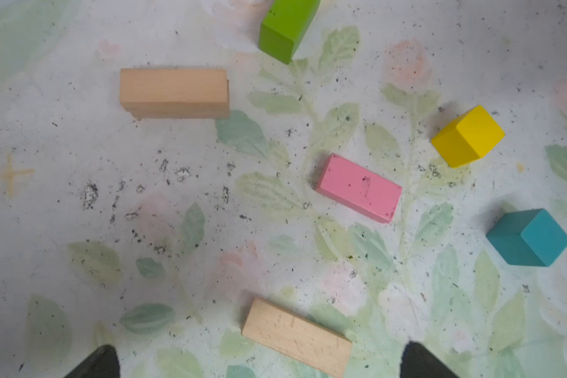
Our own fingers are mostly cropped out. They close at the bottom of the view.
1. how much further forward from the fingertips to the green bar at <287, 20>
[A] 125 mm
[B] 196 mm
B
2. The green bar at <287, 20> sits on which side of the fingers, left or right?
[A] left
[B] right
B
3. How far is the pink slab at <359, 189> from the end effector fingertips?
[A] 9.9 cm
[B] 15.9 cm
B
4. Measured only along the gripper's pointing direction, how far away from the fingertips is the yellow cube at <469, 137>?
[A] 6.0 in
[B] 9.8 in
A
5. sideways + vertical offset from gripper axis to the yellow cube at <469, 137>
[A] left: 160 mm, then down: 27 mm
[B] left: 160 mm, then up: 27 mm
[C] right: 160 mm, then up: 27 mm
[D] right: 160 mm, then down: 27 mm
C
